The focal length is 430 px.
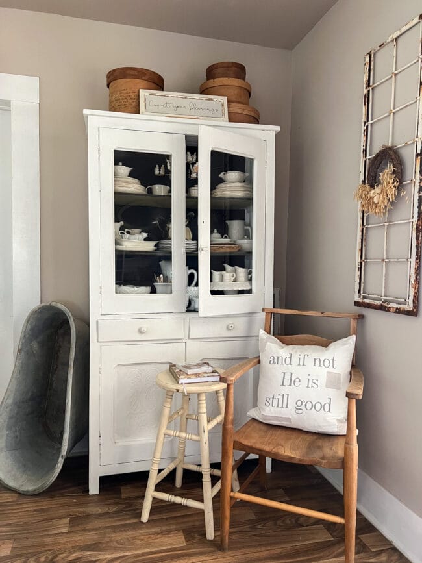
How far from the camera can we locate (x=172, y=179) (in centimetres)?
216

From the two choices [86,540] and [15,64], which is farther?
[15,64]

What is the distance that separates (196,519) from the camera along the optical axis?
192 cm

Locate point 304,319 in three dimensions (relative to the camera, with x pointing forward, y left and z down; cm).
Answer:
(256, -56, 23)

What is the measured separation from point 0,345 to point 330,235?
1965 millimetres

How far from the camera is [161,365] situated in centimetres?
217

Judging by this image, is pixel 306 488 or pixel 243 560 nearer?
pixel 243 560

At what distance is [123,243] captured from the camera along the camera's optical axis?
2119 mm

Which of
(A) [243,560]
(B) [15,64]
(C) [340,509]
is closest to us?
(A) [243,560]

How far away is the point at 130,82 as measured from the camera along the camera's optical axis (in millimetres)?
2137

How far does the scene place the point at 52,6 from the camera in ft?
7.55

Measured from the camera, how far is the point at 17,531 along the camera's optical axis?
1.81 metres

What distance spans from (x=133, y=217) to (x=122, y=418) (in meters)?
1.00

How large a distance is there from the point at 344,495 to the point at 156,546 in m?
0.79

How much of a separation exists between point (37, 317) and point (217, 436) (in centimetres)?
115

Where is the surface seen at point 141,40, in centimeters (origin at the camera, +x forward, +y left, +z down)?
(251, 40, -141)

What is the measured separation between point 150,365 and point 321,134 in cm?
157

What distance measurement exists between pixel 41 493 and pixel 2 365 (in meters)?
0.78

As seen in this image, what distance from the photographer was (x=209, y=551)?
5.60 feet

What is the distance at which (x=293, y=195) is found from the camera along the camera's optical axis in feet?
8.93

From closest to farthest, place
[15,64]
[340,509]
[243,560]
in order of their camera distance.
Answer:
[243,560] < [340,509] < [15,64]

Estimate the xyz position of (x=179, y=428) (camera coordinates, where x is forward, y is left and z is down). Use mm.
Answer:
(2166, 159, 741)

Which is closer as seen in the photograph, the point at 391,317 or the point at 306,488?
the point at 391,317
